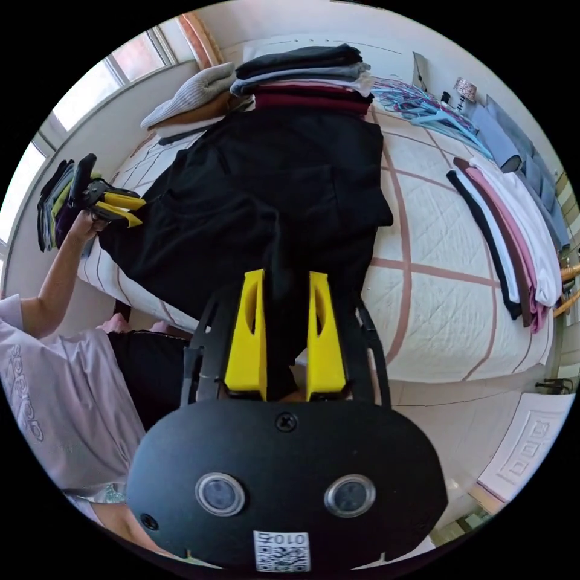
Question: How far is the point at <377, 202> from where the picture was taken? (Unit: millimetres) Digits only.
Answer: 173

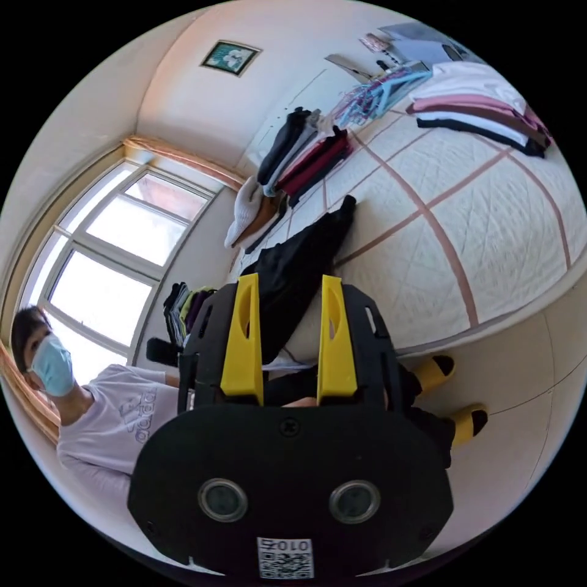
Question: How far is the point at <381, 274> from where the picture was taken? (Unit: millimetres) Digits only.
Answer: 221

